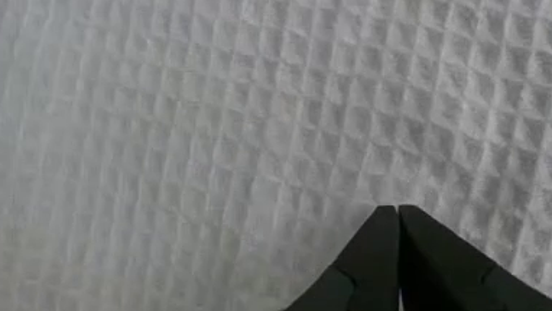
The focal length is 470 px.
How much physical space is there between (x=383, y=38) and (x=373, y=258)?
67 mm

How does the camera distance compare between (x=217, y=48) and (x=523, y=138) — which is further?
(x=217, y=48)

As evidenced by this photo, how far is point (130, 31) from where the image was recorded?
0.487 feet

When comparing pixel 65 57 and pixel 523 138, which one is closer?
pixel 523 138

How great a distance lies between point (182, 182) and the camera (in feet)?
0.467

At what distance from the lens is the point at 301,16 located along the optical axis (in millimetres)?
129

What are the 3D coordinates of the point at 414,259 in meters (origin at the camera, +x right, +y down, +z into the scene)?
(0.024, 0.018, 0.081)

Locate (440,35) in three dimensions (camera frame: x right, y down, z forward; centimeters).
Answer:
(4.2, -3.1, 11.5)

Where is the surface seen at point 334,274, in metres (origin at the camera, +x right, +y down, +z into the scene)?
(0.009, 0.018, 0.071)

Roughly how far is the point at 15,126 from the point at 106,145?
1.35 inches

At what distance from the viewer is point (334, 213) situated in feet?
0.410

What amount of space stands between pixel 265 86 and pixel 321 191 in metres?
0.033

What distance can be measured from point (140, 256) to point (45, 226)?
35 millimetres

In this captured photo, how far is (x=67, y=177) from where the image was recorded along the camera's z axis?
15.7cm

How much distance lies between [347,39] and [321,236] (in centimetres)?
5.3

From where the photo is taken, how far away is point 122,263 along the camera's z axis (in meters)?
0.150

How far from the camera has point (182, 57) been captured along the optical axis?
142 mm

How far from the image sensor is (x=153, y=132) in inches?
5.74

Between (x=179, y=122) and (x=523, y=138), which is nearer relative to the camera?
(x=523, y=138)

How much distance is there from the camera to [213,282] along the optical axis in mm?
139

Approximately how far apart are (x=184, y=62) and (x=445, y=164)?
0.263ft
